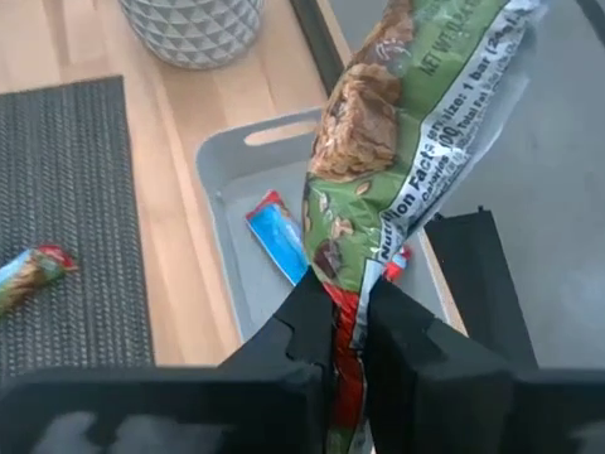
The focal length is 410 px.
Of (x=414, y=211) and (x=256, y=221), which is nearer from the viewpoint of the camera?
(x=414, y=211)

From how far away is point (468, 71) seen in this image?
85mm

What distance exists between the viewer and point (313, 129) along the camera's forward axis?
1.130ft

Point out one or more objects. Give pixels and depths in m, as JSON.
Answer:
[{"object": "green-wrapped bar", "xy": [403, 150], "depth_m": 0.086}, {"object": "blue bar", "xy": [280, 240], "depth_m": 0.332}]

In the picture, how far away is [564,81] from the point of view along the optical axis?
1433mm

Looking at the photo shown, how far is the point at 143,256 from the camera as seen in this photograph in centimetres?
35.3

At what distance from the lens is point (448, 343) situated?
0.221ft

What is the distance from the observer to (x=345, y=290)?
0.085 meters

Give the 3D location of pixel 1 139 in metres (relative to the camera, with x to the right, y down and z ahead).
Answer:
(-0.279, -0.081, 0.373)

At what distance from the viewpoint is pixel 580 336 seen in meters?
1.212

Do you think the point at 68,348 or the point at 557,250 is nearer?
the point at 68,348

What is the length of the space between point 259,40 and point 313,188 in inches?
14.39

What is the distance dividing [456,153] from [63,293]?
13.95 inches

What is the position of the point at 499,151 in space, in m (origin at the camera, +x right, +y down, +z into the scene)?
(0.655, -0.249, 1.357)

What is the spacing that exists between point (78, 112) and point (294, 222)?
23.3 cm

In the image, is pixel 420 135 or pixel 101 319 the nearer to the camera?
pixel 420 135

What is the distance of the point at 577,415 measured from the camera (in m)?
0.035

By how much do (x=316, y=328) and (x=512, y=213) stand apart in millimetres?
1401
